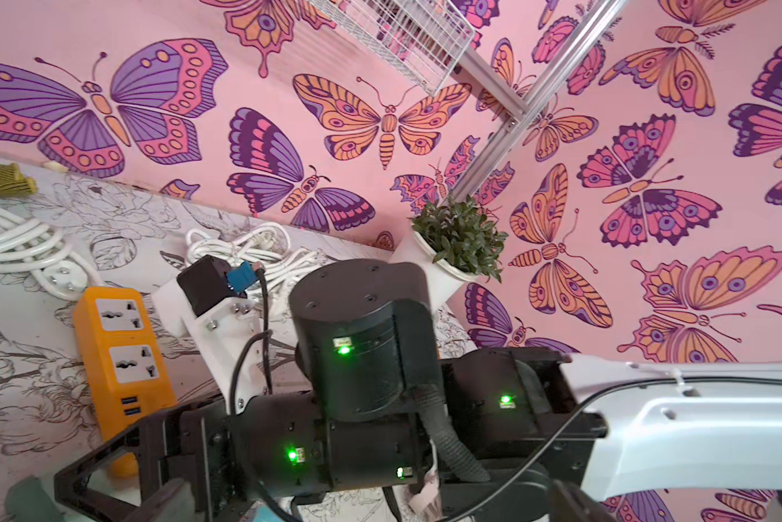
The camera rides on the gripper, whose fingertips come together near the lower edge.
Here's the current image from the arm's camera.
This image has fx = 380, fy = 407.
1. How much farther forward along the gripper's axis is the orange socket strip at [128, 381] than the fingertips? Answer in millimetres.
184 mm
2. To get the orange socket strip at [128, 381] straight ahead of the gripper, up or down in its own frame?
down
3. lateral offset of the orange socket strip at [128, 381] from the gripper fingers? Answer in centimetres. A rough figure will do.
20 cm left
